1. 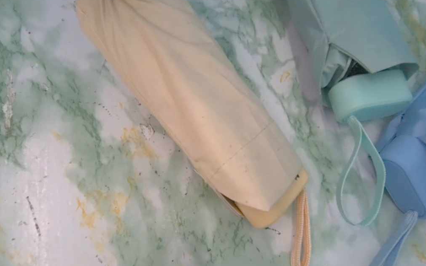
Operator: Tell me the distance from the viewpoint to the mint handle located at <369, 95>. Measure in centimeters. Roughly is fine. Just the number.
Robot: 21
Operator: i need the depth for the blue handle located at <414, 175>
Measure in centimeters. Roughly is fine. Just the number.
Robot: 20
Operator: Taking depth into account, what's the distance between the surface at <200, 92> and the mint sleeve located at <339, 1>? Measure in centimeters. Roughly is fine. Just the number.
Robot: 12
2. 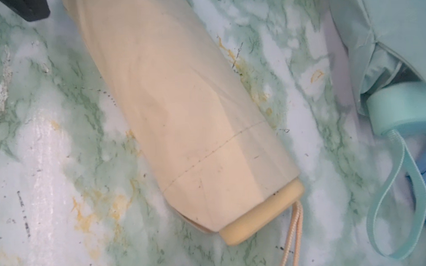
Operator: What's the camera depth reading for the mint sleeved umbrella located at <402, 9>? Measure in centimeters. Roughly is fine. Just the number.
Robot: 18
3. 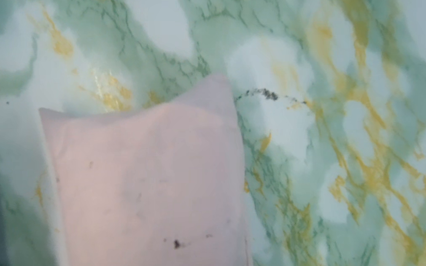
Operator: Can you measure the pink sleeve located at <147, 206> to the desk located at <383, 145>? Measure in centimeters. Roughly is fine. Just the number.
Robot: 13
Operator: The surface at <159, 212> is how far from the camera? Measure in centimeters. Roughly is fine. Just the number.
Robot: 8
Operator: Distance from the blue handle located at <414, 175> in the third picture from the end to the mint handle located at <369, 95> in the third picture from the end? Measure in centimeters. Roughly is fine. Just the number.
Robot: 6
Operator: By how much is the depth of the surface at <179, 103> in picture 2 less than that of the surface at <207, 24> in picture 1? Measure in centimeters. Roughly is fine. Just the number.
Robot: 10
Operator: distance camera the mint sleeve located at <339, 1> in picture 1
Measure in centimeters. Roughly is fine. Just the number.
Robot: 22
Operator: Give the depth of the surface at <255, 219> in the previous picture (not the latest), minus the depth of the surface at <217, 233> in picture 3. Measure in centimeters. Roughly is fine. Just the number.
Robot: 6
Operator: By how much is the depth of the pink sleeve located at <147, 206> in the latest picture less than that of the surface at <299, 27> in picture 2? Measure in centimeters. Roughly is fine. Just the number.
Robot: 15
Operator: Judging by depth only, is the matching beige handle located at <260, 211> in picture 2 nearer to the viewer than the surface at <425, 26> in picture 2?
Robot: yes
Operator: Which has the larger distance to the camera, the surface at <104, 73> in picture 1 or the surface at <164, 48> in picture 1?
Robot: surface at <104, 73> in picture 1
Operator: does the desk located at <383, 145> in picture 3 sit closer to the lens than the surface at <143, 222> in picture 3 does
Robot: no
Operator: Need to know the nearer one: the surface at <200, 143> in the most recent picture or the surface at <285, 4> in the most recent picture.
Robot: surface at <200, 143> in the most recent picture
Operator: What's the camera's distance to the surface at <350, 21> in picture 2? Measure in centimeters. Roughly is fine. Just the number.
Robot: 20
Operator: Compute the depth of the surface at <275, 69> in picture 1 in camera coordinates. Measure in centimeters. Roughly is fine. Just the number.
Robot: 25
